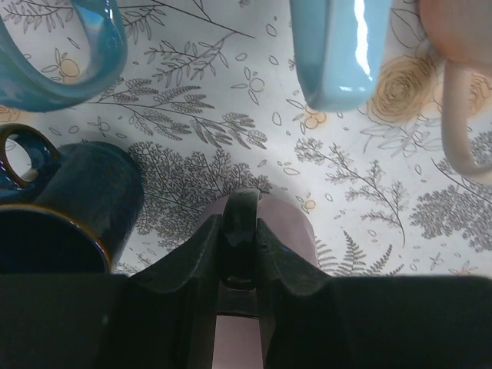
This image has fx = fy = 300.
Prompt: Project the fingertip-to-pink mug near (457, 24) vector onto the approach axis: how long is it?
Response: 51 mm in the pointing direction.

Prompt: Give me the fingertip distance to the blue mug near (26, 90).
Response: The blue mug near (26, 90) is 99 mm away.

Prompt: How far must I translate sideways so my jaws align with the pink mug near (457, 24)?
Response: Looks like 92 mm right.

